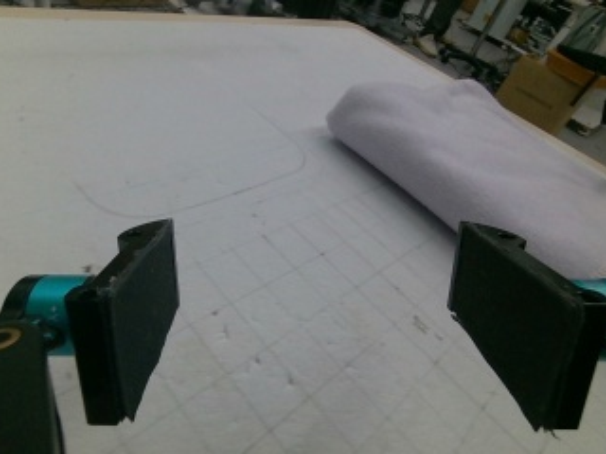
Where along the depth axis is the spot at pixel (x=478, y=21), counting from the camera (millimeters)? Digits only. 4079
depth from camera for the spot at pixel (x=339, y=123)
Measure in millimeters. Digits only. 287
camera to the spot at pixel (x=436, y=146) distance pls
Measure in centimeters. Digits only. 26.1
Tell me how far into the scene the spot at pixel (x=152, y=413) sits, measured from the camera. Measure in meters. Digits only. 0.127
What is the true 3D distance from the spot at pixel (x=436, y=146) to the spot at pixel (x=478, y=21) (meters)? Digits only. 4.574
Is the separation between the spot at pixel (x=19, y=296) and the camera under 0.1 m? Yes
